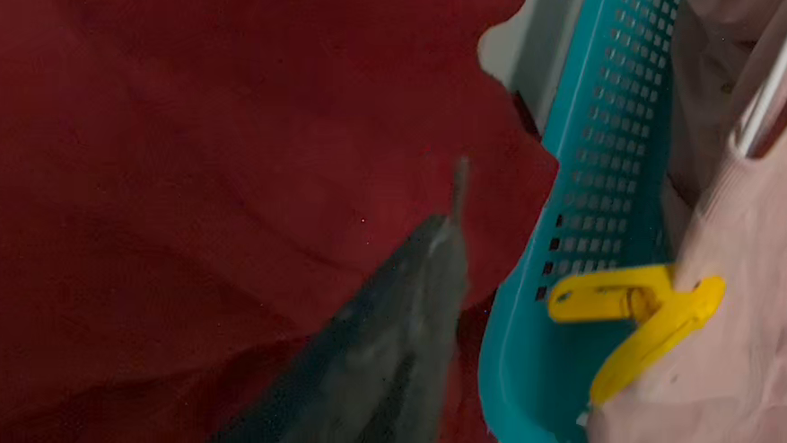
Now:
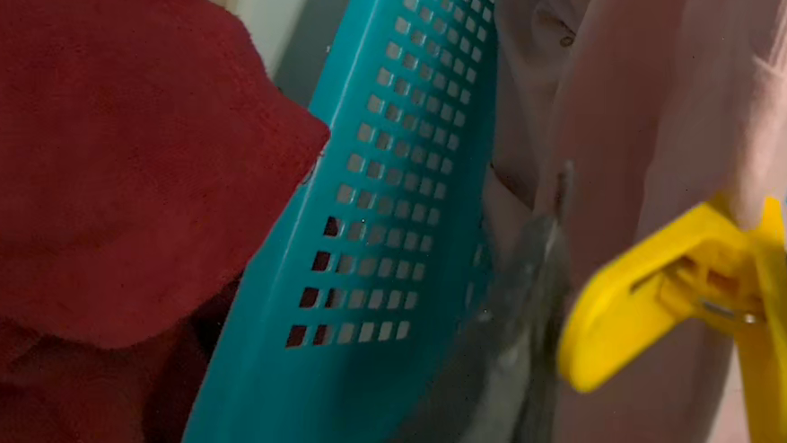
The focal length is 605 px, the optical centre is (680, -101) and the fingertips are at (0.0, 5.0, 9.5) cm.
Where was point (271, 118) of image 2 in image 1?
[526, 162]
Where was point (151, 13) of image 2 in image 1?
[460, 102]
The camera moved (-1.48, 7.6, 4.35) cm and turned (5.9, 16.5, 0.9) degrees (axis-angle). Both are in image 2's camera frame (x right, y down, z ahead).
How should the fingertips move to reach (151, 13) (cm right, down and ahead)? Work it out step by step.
Match in image 1: (460, 102)
Lens distortion: small
Without the rotation = (460, 102) rotated by (-5.9, -16.5, -0.9) degrees = (220, 223)
Shift in y = 223 - 13 = 210 px
Pixels from centre = 223 - (-101) = 324 px
Depth = (focal length · move down - pixels from centre · move ahead) / shift = (605 · 7.6 - 324 · 4.35) / 210 = (4598 - 1409.4) / 210 = 3188.6 / 210 = 15.2 cm
Right of the camera ≈ -13.3 cm
Down from the camera ≈ 2.7 cm
From the fingertips = (right, down, depth) - fingertips = (-13.3, 2.7, 15.2) - (0.0, 5.0, 9.5) = (-13.3, -2.3, 5.7) cm
Would closing now pinch that exact spot? no
